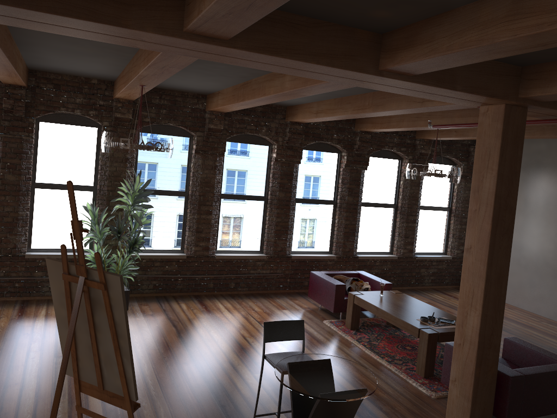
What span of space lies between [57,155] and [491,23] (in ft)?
21.7

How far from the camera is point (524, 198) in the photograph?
9411 millimetres

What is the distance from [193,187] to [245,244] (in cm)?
145

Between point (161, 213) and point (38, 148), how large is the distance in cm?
211

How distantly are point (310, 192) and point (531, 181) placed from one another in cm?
428

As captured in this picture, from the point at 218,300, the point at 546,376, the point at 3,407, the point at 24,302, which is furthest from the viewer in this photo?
the point at 218,300

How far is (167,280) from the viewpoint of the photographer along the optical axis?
8.05 meters

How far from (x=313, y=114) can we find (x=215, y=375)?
4.19m

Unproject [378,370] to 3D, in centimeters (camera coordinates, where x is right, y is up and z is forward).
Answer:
(120, -221, 579)

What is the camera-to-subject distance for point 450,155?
10229 mm

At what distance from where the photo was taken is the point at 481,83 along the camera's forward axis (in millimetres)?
4009

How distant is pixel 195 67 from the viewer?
5626 millimetres

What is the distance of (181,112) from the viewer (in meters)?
7.87

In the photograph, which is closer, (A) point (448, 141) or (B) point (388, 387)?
(B) point (388, 387)

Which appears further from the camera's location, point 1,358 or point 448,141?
point 448,141

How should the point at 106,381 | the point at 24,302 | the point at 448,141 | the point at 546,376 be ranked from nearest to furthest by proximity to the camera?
the point at 106,381 → the point at 546,376 → the point at 24,302 → the point at 448,141

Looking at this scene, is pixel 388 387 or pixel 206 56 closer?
pixel 206 56

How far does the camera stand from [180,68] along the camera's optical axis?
428 cm

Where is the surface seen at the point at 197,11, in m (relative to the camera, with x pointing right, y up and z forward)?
(-0.45, 0.97, 2.66)

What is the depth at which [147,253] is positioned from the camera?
7941 millimetres

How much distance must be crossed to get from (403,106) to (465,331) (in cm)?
255

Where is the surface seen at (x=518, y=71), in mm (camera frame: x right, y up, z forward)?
(2070, 994, 4163)

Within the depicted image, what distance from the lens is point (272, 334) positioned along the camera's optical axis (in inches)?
166
